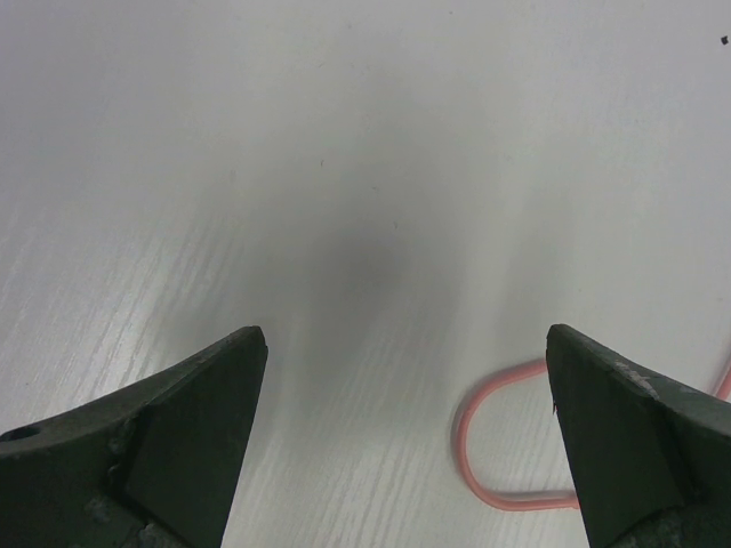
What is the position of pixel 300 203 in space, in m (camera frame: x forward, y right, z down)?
(0.183, -0.023, -0.026)

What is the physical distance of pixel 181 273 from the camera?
0.568ft

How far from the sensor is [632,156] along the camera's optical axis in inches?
8.43

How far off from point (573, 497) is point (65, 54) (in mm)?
250

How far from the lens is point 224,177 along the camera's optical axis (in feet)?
0.58

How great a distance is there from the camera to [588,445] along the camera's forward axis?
0.11 meters

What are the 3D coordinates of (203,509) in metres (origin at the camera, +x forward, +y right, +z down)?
(0.107, -0.034, 0.050)

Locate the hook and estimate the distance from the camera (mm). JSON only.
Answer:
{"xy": [462, 440], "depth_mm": 189}

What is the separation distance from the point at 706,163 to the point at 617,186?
5.5 cm

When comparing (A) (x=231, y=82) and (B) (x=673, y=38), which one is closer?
(A) (x=231, y=82)

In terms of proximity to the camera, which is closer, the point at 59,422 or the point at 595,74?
the point at 59,422

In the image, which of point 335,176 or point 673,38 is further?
point 673,38

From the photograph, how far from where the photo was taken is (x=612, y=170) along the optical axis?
0.21m

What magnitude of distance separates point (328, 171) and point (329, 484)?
114 mm

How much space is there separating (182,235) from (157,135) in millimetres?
35

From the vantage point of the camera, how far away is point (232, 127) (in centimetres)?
17.9

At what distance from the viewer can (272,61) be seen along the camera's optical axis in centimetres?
18.4

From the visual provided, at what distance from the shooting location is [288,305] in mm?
180
